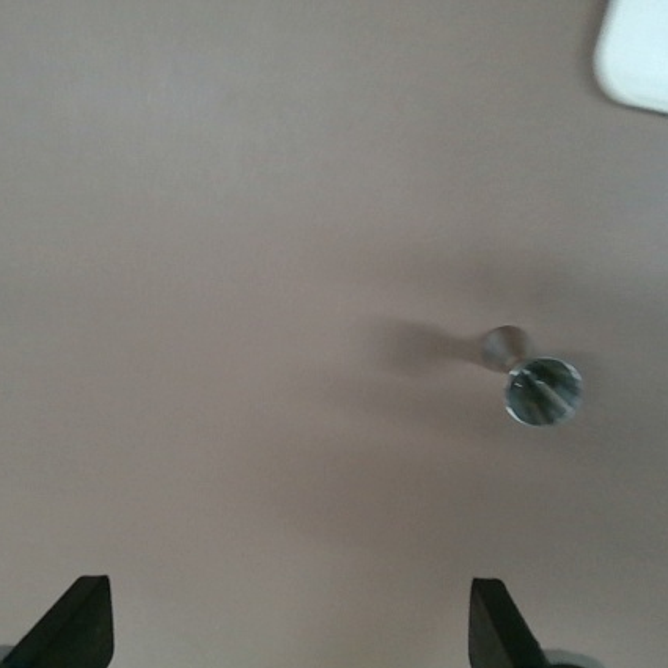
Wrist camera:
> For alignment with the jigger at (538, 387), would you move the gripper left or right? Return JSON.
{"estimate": "right"}
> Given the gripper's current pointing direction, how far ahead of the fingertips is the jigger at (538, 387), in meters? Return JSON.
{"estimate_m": 0.24}
